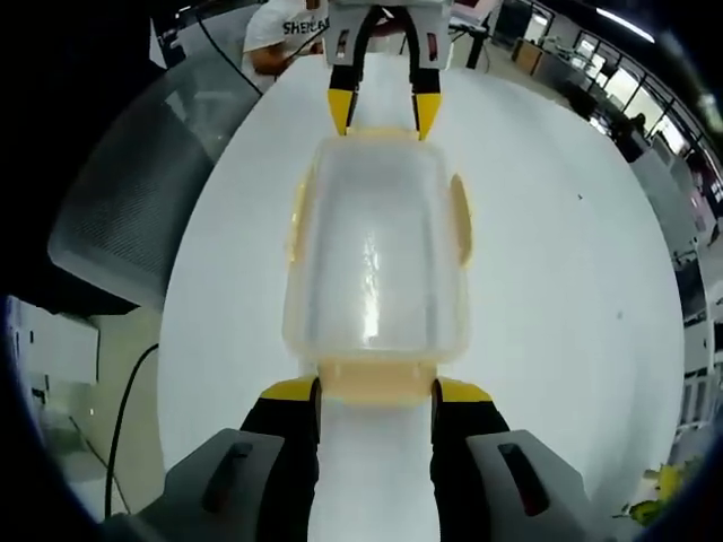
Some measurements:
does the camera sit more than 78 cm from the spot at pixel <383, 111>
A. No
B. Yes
A
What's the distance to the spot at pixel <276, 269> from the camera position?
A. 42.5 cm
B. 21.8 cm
B
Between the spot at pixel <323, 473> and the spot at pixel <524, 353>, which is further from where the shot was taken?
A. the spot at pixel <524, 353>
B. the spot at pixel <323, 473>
A
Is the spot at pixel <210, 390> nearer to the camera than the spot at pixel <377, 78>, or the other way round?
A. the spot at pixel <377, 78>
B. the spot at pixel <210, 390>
B
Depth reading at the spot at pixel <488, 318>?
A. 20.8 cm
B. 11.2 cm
A
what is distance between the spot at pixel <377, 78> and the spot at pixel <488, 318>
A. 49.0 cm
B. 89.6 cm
A
